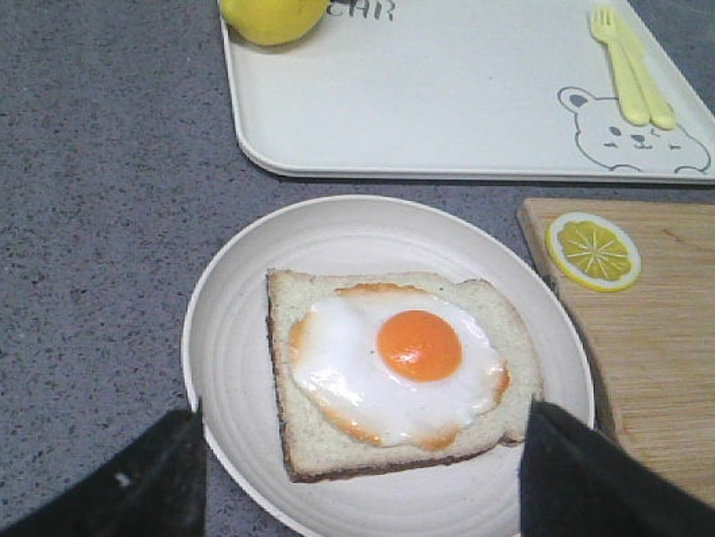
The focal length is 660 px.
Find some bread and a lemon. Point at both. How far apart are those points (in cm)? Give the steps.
Bread: at (320, 451), depth: about 28.6 cm
Lemon: at (592, 250), depth: about 39.8 cm
Offset in the image plane: about 18.3 cm
Depth offset = 39.8 - 28.6 = 11.2 cm
Distance = sqrt(offset in the image plane^2 + depth offset^2) = sqrt(18.3^2 + 11.2^2) = 21.5 cm
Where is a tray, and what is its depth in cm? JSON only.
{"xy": [431, 88], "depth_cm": 49.1}
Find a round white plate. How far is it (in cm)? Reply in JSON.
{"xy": [445, 513], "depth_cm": 29.6}
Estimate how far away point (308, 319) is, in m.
0.315
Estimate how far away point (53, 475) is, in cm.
27.2
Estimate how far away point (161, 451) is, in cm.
9.1
